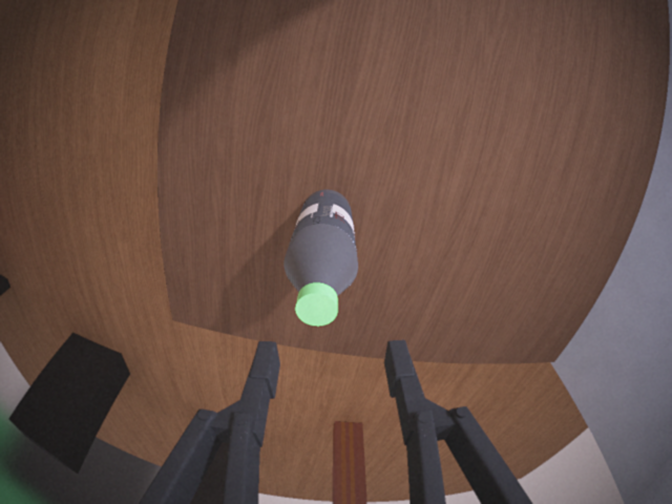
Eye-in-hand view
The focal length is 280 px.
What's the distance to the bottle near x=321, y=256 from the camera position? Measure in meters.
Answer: Around 0.23 m.
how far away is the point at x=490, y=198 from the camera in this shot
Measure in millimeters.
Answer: Around 367 mm.
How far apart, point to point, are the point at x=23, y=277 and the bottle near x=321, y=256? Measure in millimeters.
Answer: Around 2746 mm.
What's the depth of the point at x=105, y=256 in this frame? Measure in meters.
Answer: Around 1.19 m.
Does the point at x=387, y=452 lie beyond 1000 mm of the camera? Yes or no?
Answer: Yes.
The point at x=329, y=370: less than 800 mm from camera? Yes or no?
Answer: No.
